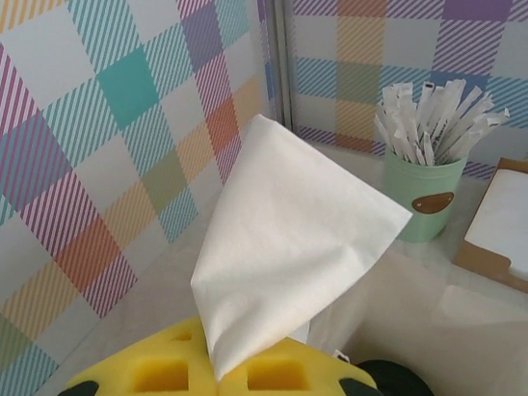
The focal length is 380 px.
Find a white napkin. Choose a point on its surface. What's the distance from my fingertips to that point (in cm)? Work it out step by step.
Where the fingertips would meet: at (217, 339), depth ≈ 9.3 cm
White napkin: at (300, 228), depth ≈ 7.8 cm
Ahead = object depth − fingertip depth = 7.8 − 9.3 = -1.5 cm
Right of the fingertips ≈ 1.7 cm
Down from the fingertips ≈ -2.8 cm
Straight-line distance = √(ahead² + right² + down²) = √((-1.5)² + 1.7² + (-2.8)²) = 3.6 cm
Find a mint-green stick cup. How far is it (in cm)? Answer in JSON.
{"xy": [424, 189], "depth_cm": 53.0}
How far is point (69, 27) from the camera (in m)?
0.437
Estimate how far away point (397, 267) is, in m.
0.298
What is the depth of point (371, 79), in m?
0.744
